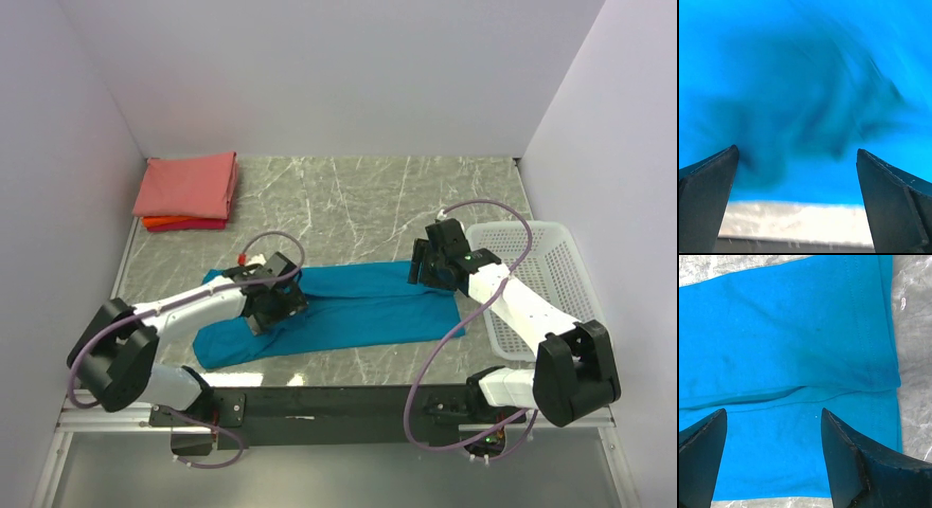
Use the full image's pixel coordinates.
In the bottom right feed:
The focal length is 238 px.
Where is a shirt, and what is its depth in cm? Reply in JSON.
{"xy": [781, 357], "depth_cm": 20.8}
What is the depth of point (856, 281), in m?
0.179
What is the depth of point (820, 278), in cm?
18.3
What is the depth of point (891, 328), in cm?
18.6
